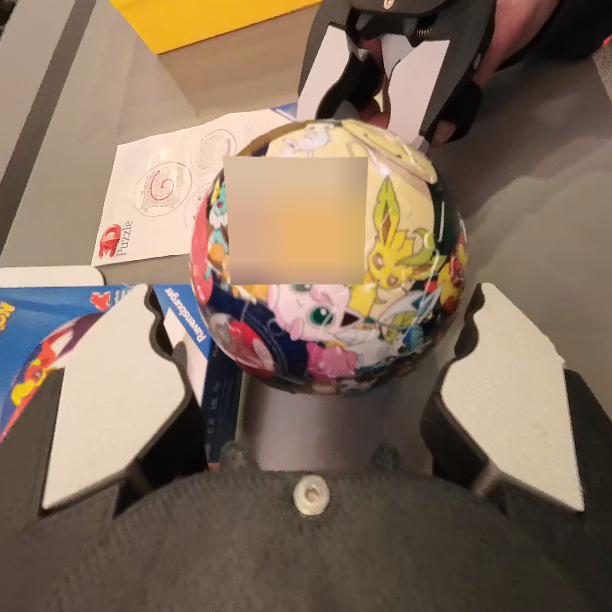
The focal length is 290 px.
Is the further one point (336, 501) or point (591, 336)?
point (591, 336)

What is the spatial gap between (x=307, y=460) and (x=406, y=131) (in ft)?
0.668

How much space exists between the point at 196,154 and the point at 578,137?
32.4 centimetres

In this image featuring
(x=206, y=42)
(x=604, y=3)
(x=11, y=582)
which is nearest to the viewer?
(x=11, y=582)

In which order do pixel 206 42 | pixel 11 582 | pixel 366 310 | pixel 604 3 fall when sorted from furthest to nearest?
pixel 206 42 → pixel 604 3 → pixel 366 310 → pixel 11 582

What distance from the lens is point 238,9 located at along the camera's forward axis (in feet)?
1.011

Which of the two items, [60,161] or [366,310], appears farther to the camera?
[60,161]

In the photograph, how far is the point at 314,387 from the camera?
0.109 m

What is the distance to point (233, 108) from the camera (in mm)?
296

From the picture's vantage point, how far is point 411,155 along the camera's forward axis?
0.097 meters

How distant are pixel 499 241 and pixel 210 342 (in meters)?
0.204

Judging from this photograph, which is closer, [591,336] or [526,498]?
[526,498]

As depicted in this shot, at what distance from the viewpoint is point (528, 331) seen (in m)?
0.087

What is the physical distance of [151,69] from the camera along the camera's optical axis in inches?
13.77

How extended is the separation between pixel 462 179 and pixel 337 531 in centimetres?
24.1

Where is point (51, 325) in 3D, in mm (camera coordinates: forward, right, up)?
(207, -176, -13)

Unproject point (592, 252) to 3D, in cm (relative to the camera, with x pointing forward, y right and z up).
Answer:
(17.8, 18.4, 3.4)

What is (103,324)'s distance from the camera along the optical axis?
95mm

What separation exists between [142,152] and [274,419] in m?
0.309

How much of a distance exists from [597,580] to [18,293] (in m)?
0.316

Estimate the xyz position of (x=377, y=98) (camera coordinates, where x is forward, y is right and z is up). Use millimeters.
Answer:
(248, 64, 185)

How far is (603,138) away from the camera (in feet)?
0.636

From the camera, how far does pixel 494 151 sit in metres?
0.212
